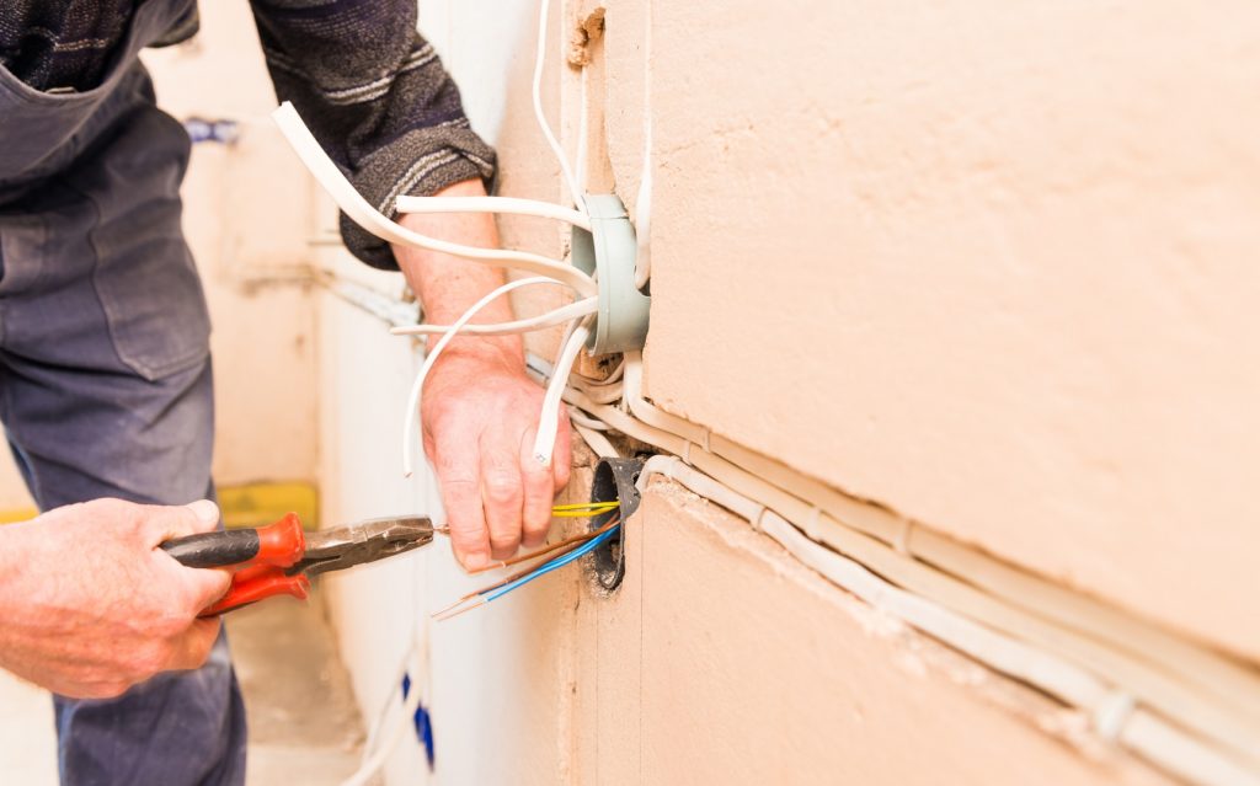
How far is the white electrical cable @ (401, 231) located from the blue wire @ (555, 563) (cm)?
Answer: 20.3 cm
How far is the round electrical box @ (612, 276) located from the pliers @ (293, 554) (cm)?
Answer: 23.7 cm
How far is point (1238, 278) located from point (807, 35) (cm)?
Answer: 19.2 cm
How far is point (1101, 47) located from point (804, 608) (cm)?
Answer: 24.1 cm
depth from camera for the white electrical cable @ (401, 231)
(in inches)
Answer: 24.1 in
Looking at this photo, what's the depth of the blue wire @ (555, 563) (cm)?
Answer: 66.2 cm
